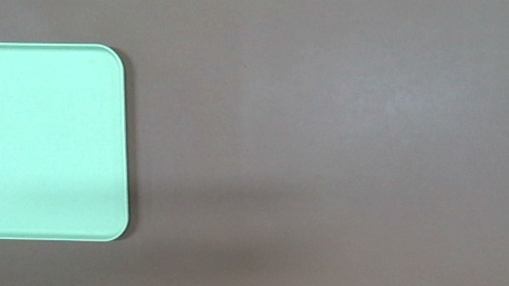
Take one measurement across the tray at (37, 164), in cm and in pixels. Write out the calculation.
Physical size ≈ 26.6 cm
Edges: (36, 44), (36, 238)
Size in the image = 238 − 44 = 194 px
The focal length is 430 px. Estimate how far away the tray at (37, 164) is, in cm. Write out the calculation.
Distance = focal length × physical size / size in the image = 430 × 26.6 / 194 = 59.0 cm
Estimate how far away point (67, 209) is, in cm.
59.9
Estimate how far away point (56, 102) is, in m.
0.58
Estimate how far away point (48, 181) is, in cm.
59.5
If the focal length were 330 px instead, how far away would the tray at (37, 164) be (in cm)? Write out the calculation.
Distance = focal length × physical size / size in the image = 330 × 26.6 / 194 = 45.2 cm
